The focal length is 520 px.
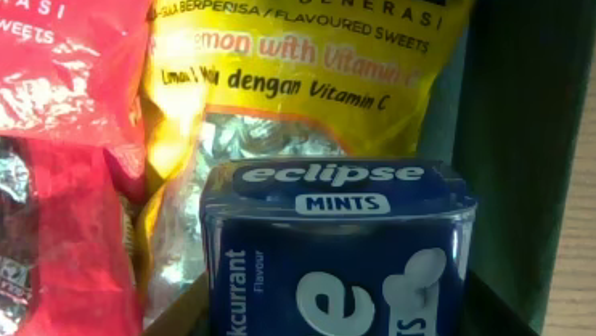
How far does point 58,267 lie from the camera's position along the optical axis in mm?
142

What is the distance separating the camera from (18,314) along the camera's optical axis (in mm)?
139

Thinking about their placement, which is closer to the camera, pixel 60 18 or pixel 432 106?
pixel 60 18

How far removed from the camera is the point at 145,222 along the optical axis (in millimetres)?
156

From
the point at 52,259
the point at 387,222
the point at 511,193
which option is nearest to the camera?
the point at 387,222

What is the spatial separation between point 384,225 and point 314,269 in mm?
11

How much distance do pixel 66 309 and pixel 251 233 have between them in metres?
0.092

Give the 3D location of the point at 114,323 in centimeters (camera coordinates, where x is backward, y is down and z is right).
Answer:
(-14.4, 4.1, -4.8)

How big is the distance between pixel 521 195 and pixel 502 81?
0.101ft

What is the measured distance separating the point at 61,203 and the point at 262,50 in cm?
7.3

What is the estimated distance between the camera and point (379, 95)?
0.408 feet

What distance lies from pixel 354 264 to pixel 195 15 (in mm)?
77

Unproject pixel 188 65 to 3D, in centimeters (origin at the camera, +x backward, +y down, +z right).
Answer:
(-12.4, -2.5, -2.6)

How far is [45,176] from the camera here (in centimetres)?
14.8

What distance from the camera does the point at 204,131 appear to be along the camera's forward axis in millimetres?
133

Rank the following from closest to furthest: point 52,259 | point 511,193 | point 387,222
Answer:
1. point 387,222
2. point 511,193
3. point 52,259

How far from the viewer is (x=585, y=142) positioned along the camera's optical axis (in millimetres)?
162

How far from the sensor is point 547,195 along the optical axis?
0.297 feet

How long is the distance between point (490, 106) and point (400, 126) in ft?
0.075

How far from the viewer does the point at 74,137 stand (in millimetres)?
137

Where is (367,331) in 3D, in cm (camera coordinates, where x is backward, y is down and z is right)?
(-7.5, 2.3, 1.0)

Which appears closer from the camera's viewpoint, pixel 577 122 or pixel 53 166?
pixel 577 122

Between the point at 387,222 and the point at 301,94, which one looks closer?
the point at 387,222
